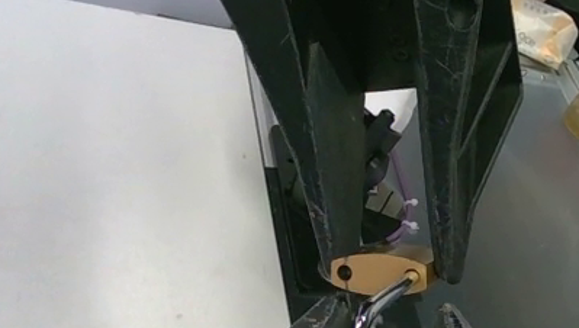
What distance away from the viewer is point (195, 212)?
0.60m

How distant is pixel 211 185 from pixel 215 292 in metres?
0.12

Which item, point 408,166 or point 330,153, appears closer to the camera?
point 330,153

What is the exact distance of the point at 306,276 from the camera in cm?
58.2

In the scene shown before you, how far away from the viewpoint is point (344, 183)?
0.20 meters

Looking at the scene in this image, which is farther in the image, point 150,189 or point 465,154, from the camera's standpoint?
point 150,189

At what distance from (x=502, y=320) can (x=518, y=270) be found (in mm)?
77

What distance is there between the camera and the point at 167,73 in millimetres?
707

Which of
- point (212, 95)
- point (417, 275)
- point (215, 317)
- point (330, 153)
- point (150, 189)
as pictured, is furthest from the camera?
point (212, 95)

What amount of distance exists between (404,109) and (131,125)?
0.26 metres

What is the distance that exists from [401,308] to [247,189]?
0.19 meters

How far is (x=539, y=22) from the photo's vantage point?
3.180 ft

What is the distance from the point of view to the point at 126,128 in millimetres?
643

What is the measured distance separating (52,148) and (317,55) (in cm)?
45.9

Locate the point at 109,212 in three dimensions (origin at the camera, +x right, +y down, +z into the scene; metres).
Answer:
(-0.151, 0.044, 0.576)

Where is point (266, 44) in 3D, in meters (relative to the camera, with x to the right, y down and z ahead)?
(-0.006, -0.034, 0.189)

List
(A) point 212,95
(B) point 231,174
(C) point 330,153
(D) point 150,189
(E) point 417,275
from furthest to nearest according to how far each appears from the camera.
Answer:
(A) point 212,95
(B) point 231,174
(D) point 150,189
(C) point 330,153
(E) point 417,275

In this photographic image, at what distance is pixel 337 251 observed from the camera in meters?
0.19

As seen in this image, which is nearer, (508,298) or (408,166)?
(508,298)

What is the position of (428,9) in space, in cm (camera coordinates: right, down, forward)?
(3.7, -4.0, 16.7)

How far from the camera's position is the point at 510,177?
77.4 centimetres

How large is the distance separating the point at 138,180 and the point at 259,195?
0.11 meters

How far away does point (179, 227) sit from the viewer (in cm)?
58.5
